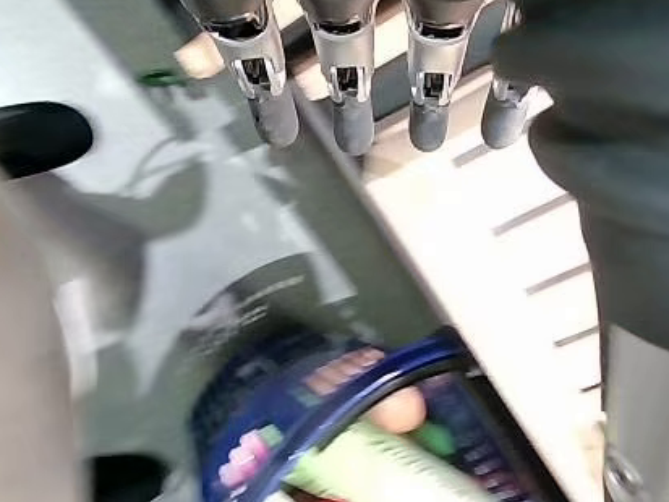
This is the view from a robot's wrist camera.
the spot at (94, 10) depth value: 59.9 cm.
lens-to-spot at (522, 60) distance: 6.1 cm.
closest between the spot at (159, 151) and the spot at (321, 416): The spot at (321, 416).
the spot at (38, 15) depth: 58.3 cm.
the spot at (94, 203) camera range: 63.0 cm.
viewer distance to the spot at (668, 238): 5.6 cm.
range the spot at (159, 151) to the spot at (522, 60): 63.5 cm.
